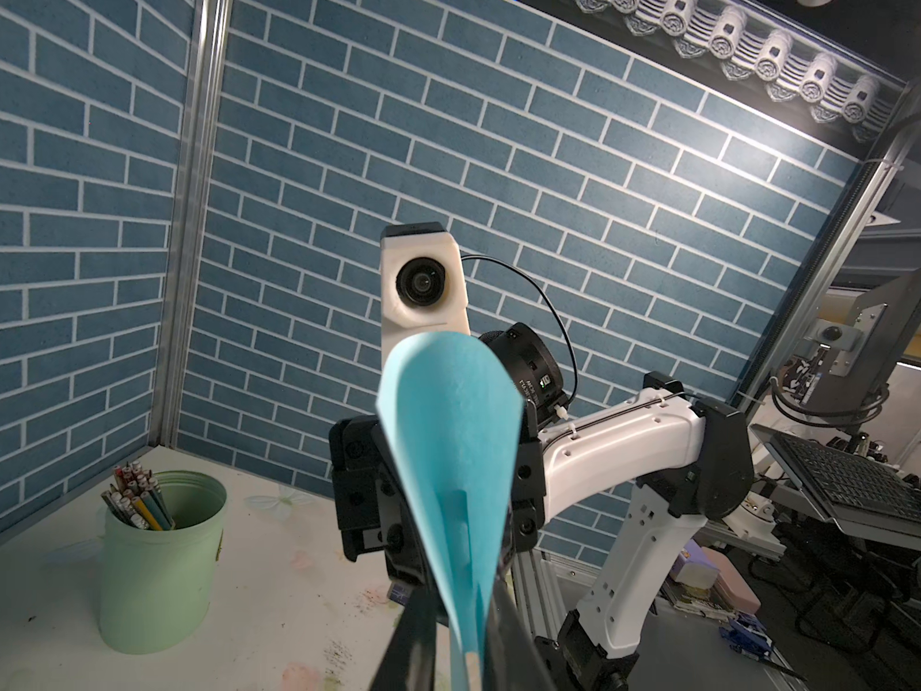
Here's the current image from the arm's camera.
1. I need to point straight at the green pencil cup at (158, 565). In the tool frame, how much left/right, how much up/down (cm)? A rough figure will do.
left 30 centimeters and down 25 centimeters
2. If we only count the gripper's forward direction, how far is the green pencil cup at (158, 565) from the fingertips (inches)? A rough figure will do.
8 inches
